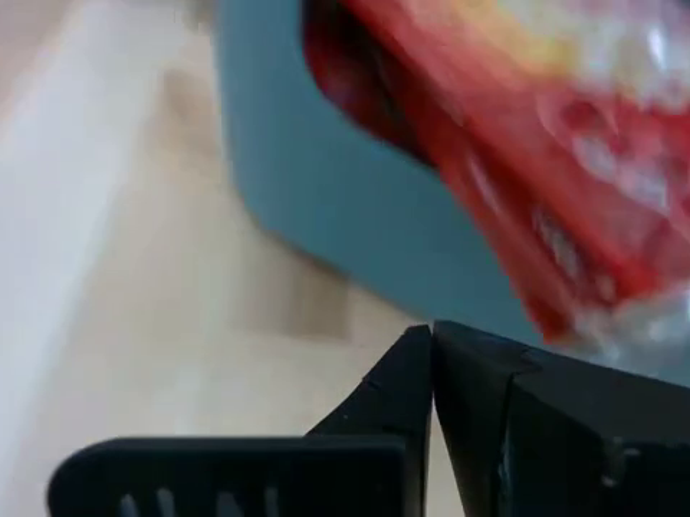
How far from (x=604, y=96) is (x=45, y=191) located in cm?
20.5

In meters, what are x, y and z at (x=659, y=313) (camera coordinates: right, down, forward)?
(0.075, 0.013, 0.104)

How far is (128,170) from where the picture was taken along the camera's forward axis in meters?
0.213

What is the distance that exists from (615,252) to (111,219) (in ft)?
0.608

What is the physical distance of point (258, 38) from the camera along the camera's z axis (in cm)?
12.6

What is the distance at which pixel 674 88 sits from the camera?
4.84 inches

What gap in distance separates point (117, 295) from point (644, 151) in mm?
181

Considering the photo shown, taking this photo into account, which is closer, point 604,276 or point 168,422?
point 604,276

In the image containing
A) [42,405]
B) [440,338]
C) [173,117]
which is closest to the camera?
[440,338]

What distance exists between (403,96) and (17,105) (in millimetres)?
184

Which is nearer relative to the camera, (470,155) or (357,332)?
(470,155)

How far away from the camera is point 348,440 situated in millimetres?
35

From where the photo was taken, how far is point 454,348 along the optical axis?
83mm

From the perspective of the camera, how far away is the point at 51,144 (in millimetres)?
210

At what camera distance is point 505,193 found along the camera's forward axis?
0.373 ft

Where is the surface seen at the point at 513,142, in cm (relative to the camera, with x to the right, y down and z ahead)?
(4.0, -2.8, 10.8)

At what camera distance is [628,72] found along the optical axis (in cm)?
12.0
